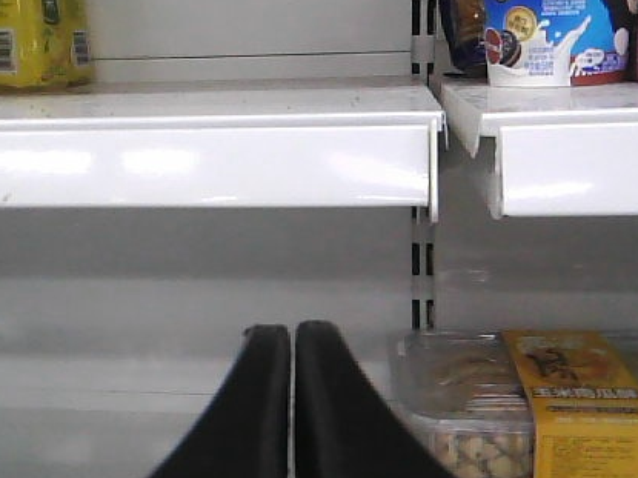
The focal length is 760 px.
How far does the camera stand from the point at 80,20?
579mm

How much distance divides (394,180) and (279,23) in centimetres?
37.3

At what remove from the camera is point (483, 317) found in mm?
644

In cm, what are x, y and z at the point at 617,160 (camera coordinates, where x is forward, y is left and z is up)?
(23.1, -8.9, 2.4)

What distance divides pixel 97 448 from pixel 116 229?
7.25 inches

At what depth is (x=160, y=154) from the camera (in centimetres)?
27.0

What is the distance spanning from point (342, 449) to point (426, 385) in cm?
47.7

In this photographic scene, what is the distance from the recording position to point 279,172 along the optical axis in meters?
0.27

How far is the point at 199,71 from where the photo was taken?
2.001 feet

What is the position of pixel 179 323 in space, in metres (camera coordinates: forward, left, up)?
(0.678, 0.125, -0.075)

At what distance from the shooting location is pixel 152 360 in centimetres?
69.1

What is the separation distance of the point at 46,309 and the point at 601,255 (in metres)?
0.48

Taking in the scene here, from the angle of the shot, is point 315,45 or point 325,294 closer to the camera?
point 315,45

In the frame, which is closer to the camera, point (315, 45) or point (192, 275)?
point (315, 45)

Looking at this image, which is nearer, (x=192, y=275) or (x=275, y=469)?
(x=275, y=469)

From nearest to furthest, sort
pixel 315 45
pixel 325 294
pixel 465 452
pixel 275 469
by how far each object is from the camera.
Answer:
pixel 275 469
pixel 465 452
pixel 315 45
pixel 325 294

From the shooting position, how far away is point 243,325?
0.67m

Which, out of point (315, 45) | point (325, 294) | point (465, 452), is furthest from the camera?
point (325, 294)

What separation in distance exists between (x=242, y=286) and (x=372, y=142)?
0.42 meters

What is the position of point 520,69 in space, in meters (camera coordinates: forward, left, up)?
(0.371, -0.098, 0.083)

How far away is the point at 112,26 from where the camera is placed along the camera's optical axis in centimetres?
60.6

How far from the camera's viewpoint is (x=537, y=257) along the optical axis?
2.054 feet

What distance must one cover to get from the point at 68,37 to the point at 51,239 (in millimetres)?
200
